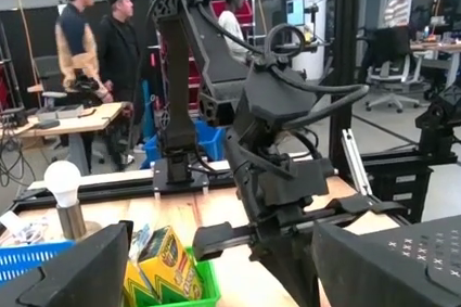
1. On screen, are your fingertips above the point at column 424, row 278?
Yes
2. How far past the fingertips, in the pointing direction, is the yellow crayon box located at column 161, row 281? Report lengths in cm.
23.9cm
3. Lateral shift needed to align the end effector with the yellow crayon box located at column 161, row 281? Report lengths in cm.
4.6cm left
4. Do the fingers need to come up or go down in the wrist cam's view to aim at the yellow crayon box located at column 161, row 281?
Down
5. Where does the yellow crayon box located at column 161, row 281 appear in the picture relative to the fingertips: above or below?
Below
